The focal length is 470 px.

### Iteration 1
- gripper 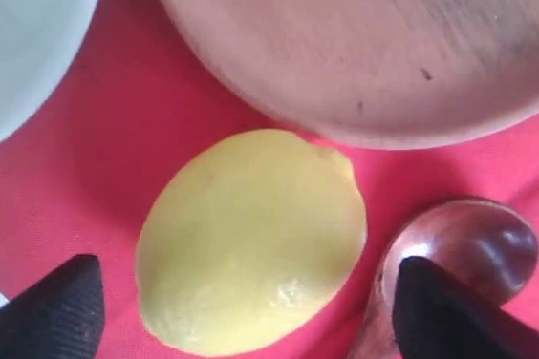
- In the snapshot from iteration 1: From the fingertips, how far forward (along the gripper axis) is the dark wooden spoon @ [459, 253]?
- 2.6 cm

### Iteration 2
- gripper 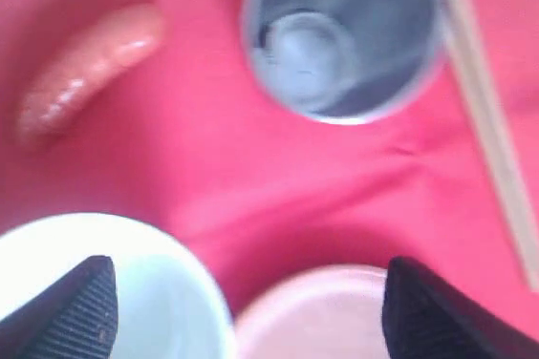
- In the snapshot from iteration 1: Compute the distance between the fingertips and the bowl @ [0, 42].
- 10.9 cm
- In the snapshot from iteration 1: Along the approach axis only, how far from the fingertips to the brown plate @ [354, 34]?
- 4.5 cm

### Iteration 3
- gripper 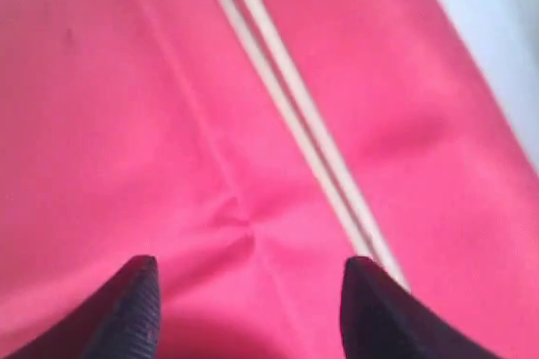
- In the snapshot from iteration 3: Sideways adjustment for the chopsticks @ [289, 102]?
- 1.8 cm right
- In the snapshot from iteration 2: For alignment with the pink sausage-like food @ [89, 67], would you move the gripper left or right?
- left
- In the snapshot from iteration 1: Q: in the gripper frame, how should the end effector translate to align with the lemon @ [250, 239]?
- 0.1 cm left / 1.4 cm up
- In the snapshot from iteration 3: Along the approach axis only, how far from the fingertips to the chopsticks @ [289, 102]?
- 10.8 cm
